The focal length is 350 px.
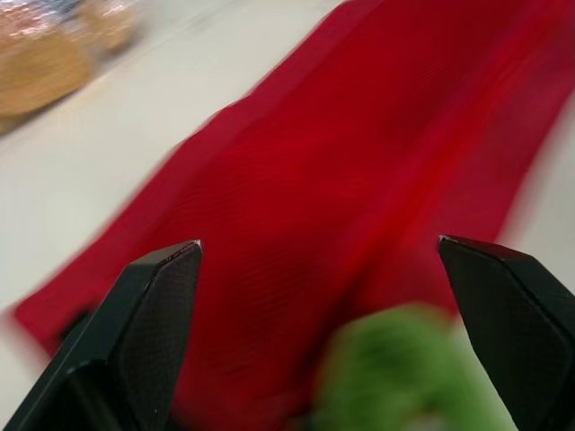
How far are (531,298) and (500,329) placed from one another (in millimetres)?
13

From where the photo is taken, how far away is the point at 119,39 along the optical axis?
0.38 meters

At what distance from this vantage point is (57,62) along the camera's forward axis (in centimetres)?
33.7

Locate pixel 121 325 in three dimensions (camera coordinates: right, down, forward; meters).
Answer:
(-0.028, 0.018, 0.059)

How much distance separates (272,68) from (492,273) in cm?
25.8

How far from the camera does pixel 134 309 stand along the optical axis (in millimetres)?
62

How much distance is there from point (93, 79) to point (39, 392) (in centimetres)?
40.0

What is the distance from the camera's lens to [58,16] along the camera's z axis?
33.1cm

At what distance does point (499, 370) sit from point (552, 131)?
16.4cm

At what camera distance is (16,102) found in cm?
32.9

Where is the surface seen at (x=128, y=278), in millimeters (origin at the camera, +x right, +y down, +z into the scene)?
(-32, 13, 70)

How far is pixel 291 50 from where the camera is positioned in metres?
0.30

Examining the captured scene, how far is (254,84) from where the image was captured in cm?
28.3

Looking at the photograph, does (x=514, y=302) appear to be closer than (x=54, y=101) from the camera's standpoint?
Yes

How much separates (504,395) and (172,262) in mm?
77

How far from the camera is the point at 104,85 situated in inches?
14.76

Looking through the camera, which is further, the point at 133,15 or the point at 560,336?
the point at 133,15

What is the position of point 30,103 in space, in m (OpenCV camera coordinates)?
(-0.250, -0.109, 0.337)

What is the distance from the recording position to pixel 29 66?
1.057 feet
